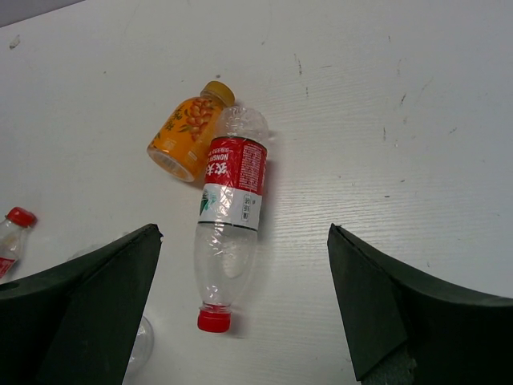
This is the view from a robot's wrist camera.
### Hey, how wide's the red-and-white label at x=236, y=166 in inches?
2.3 in

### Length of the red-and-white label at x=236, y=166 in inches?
3.4 in

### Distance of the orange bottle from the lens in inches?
13.0 in

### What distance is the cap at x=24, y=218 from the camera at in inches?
17.7 in

